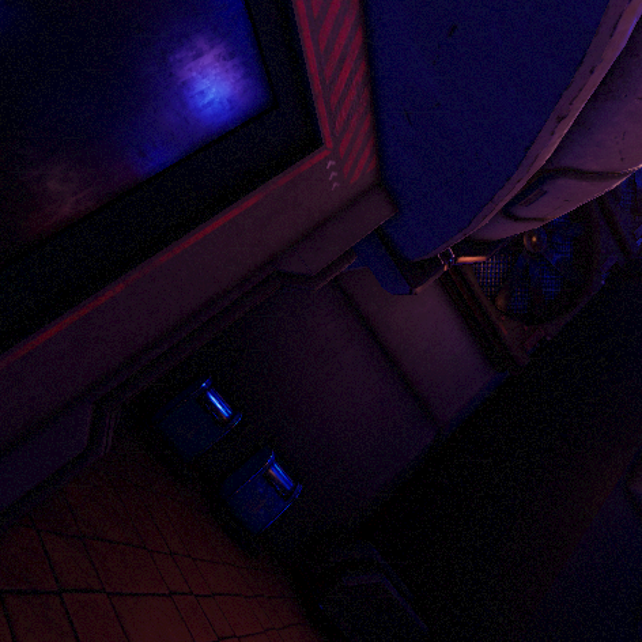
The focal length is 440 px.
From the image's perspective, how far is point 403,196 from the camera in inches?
106

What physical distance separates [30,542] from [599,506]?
886 cm

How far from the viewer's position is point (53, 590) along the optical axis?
2632mm

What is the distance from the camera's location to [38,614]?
7.92 feet

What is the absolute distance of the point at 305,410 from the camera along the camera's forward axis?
8452 millimetres

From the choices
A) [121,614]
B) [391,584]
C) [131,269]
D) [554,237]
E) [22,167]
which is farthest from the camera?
[554,237]

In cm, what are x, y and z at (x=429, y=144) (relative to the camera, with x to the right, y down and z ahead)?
(57, -92, 219)

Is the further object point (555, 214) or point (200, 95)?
point (555, 214)

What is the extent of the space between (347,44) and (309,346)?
664 centimetres

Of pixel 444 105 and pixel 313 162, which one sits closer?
pixel 444 105

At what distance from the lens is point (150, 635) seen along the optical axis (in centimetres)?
310

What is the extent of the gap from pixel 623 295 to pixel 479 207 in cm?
1338

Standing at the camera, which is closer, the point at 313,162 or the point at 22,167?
the point at 22,167

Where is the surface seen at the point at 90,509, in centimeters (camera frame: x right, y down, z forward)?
(-179, 148, 366)

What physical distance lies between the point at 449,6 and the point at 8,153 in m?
1.70

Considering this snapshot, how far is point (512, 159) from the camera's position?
182 cm

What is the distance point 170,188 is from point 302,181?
694 mm

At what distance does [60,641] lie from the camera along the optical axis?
2404 mm

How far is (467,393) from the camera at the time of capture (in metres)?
9.58

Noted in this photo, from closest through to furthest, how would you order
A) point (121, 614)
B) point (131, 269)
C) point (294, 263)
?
point (131, 269), point (294, 263), point (121, 614)

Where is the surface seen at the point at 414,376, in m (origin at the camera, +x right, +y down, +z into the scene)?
(2.02, 1.16, 9.15)

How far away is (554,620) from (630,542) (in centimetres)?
233

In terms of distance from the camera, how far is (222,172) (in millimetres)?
2133
